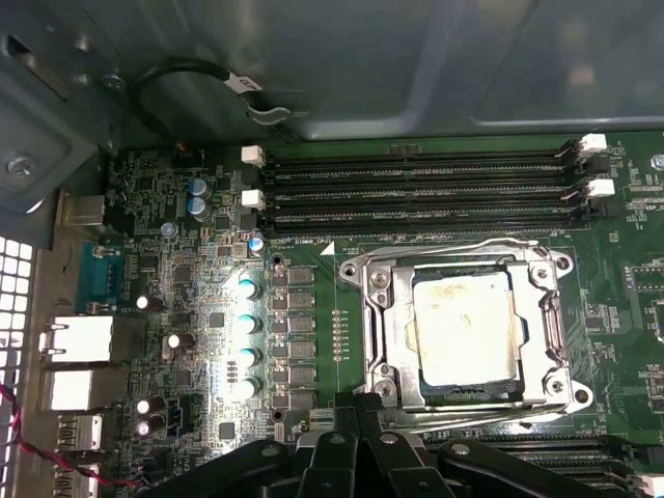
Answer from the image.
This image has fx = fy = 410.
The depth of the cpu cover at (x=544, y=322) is 17.2 cm.
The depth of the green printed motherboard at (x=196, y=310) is 18.3 cm.
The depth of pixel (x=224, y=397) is 17.6 cm.
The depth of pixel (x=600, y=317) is 17.8 cm.
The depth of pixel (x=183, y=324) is 18.2 cm.
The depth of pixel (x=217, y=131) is 18.7 cm.
